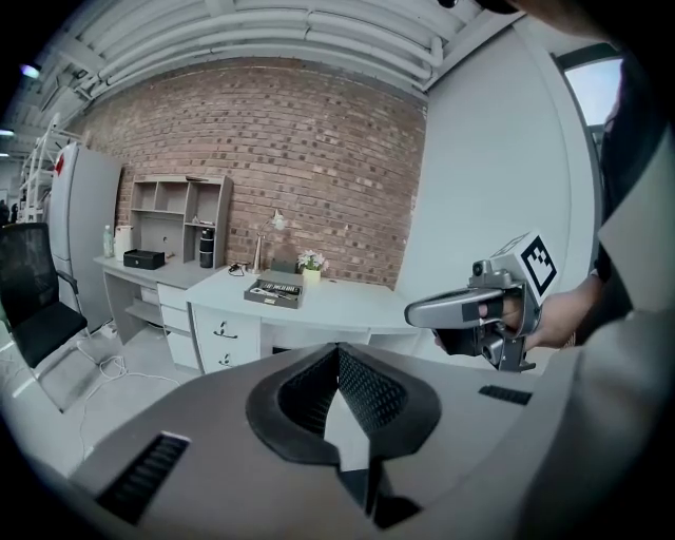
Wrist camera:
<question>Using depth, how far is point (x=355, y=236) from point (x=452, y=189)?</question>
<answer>Approximately 76.3 cm.</answer>
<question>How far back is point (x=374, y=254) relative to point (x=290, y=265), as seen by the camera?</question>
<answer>Approximately 22.6 cm.</answer>
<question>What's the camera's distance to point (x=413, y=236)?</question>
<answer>Approximately 119.6 cm.</answer>
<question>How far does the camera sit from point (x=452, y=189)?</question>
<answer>Approximately 85.5 cm.</answer>
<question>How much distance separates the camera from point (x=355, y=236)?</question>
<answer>Approximately 117.9 cm.</answer>
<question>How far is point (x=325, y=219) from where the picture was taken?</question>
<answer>Approximately 111.1 cm.</answer>
